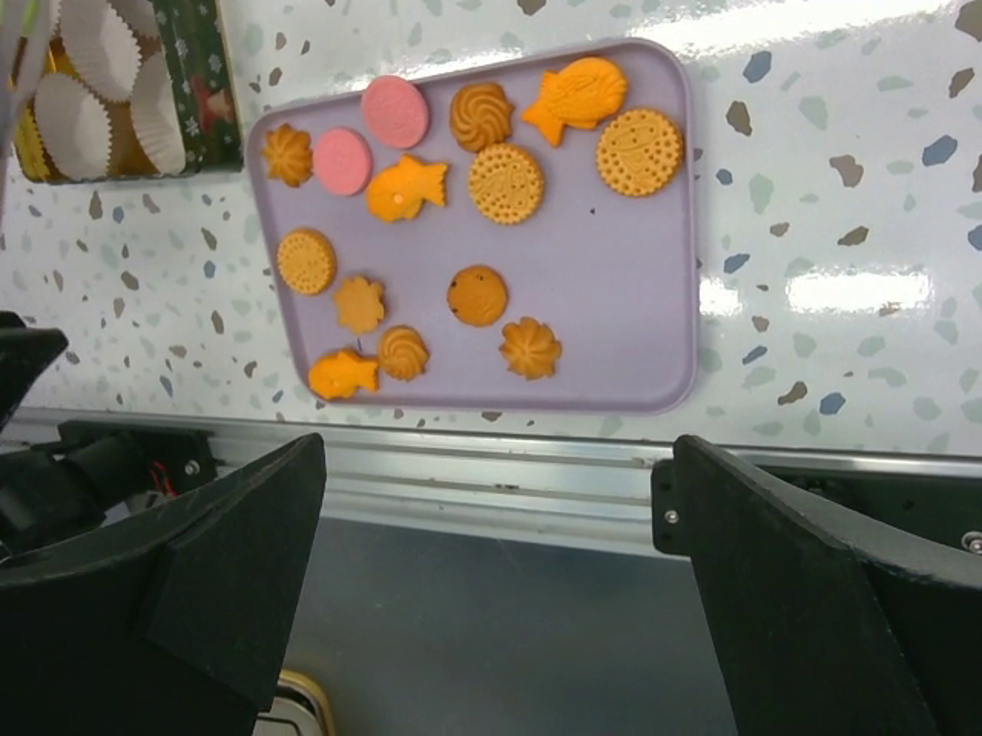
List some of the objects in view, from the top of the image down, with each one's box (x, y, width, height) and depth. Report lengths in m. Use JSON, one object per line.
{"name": "white paper baking cup", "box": [60, 0, 80, 103], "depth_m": 0.417}
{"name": "purple tray", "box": [246, 40, 452, 372], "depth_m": 0.376}
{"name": "white paper baking cup", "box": [130, 52, 56, 121], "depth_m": 0.439}
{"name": "orange fish-shaped cookie", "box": [522, 57, 106, 90], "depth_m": 0.329}
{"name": "white paper baking cup", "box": [34, 74, 78, 107], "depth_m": 0.451}
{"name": "pink round cookie", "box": [361, 75, 69, 74], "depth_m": 0.373}
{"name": "orange swirl cookie", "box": [450, 83, 64, 70], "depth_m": 0.358}
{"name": "orange swirl cookie", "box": [597, 109, 87, 87], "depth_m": 0.336}
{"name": "orange swirl cookie", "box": [262, 124, 51, 65], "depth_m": 0.416}
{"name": "pink round cookie", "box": [313, 127, 60, 69], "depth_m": 0.406}
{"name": "orange swirl cookie", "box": [468, 143, 77, 81], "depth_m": 0.365}
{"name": "orange fish-shaped cookie", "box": [365, 155, 83, 67], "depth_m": 0.393}
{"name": "round orange cookie", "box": [278, 228, 58, 68], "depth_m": 0.439}
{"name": "round orange cookie", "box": [447, 265, 61, 62], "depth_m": 0.405}
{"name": "orange flower-shaped cookie", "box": [333, 276, 52, 58], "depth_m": 0.433}
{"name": "orange flower-shaped cookie", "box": [500, 317, 62, 63], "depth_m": 0.403}
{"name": "orange swirl cookie", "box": [379, 325, 51, 57], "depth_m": 0.437}
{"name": "orange fish-shaped cookie", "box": [308, 348, 71, 52], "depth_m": 0.460}

